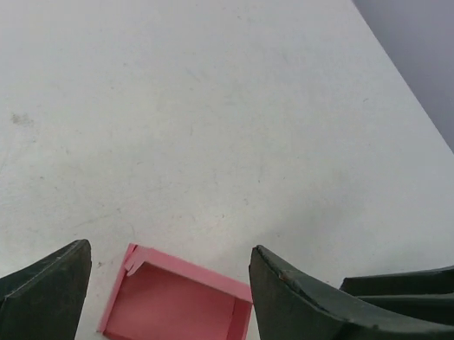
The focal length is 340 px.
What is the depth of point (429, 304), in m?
0.175
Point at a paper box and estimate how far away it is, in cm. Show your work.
Position in the image: (173, 309)
Opposite edges: (112, 288), (246, 332)
Apparent span = √((246 − 112)² + (332 − 288)²) = 141 px
True span ≈ 13.4 cm
Distance from the camera = focal length × true span / apparent span = 340 × 13.4 / 141 = 32.3 cm
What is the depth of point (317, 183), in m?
0.442
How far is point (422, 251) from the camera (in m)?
0.464
